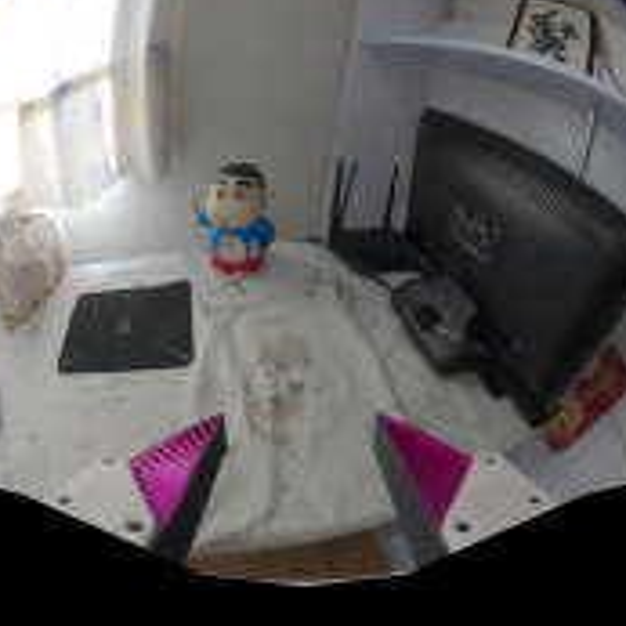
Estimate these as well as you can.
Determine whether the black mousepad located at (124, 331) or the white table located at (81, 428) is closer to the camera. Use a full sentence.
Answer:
Between the black mousepad located at (124, 331) and the white table located at (81, 428), the one closer to the camera is the white table.
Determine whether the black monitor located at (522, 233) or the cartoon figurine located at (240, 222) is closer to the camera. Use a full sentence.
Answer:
Between the black monitor located at (522, 233) and the cartoon figurine located at (240, 222), the one closer to the camera is the black monitor.
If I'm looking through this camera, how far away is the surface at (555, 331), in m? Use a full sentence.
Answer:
From where the picture was taken, the surface at (555, 331) is about 0.337 m away.
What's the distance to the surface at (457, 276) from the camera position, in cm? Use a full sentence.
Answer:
From the viewpoint of this photo, the surface at (457, 276) is 52.7 cm away.
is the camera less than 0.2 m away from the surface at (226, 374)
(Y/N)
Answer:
N.
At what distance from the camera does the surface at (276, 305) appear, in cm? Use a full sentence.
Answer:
The range from the camera to the surface at (276, 305) is 58.5 cm.
